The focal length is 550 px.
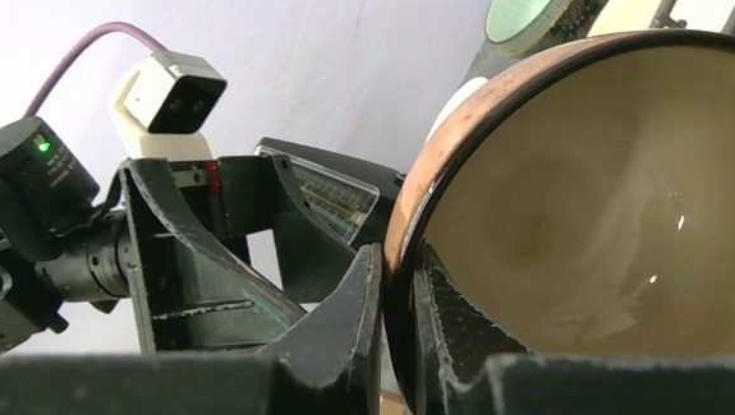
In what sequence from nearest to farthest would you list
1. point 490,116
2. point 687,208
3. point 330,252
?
point 490,116
point 687,208
point 330,252

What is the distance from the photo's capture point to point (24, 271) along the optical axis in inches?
14.12

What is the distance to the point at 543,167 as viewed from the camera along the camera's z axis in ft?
0.604

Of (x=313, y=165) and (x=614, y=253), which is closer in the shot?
(x=614, y=253)

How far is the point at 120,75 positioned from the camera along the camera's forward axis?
709 mm

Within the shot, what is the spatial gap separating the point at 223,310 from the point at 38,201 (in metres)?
0.138

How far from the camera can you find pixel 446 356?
7.6cm

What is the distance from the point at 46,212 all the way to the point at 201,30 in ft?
1.463

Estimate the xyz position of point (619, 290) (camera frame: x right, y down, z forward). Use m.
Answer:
(0.090, 0.030, 0.192)

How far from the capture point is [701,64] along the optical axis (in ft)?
0.449

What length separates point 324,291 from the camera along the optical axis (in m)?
0.359

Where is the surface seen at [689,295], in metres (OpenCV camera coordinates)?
(0.110, 0.030, 0.182)

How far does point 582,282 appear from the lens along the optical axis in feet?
0.641

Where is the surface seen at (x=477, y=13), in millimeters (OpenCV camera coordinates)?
(154, -270, 751)

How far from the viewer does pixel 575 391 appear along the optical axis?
1.28 inches

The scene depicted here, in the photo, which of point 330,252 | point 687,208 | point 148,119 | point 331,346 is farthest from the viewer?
point 330,252

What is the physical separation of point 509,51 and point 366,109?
1.177 ft

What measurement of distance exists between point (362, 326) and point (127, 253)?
272 mm

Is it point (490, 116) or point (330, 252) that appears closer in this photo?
point (490, 116)

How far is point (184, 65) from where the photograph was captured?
12.20 inches

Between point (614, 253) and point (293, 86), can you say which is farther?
point (293, 86)

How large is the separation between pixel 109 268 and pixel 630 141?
288 millimetres

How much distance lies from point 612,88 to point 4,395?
161 mm
